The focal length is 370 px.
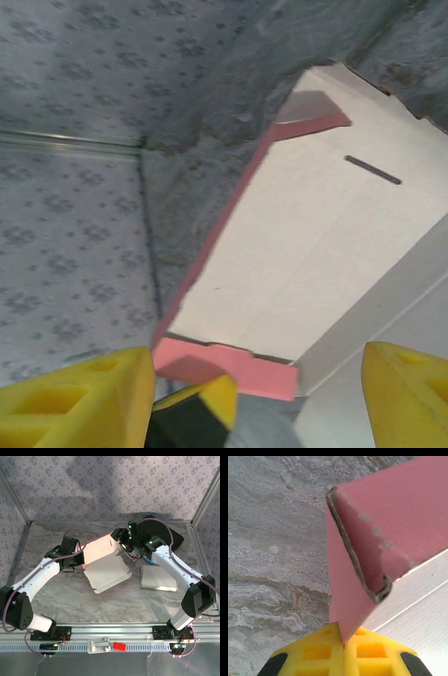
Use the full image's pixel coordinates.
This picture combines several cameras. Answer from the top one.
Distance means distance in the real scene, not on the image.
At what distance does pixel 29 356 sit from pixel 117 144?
42.8cm

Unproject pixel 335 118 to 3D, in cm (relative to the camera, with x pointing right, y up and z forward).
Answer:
(5.4, 5.1, 17.2)

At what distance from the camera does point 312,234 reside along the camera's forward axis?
22.0cm

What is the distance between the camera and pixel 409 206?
0.210 metres

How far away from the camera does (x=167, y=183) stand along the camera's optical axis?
68.6 cm

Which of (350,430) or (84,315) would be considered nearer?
(350,430)

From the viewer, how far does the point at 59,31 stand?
1.591 ft

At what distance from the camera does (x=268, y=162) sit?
0.177m

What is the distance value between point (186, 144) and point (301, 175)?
1.515 feet

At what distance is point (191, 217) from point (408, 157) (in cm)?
45.2

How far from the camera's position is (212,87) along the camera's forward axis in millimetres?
556

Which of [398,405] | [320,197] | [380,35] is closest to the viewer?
[398,405]

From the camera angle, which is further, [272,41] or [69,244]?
[69,244]

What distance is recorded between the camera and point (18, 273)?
2.111ft

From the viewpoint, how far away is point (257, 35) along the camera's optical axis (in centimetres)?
46.8

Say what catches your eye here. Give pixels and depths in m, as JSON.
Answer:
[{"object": "box", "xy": [327, 252], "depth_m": 0.231}]

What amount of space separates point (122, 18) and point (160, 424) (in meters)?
0.468

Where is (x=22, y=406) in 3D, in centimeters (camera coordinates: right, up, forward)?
(-3.6, -3.3, 6.9)
